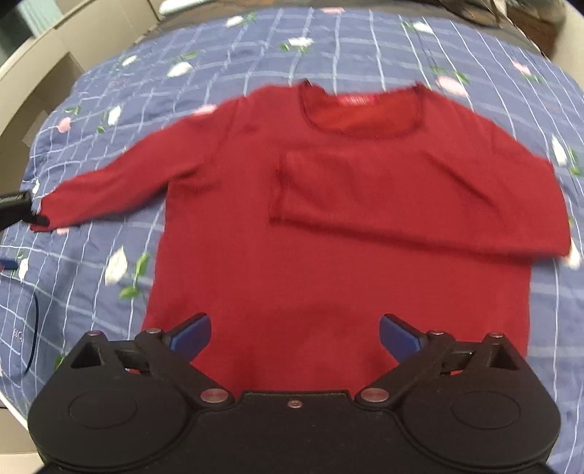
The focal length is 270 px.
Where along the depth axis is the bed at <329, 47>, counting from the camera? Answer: 37 cm
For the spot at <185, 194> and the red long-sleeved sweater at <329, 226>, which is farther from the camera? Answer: the spot at <185, 194>
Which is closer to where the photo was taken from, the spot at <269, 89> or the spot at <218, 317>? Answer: the spot at <218, 317>
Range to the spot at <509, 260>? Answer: 21 cm
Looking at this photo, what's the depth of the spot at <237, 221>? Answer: 27 cm
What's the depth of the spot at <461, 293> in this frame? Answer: 21 cm
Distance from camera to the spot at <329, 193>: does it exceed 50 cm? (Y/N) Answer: N
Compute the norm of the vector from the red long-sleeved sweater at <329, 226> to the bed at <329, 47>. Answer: 34 cm
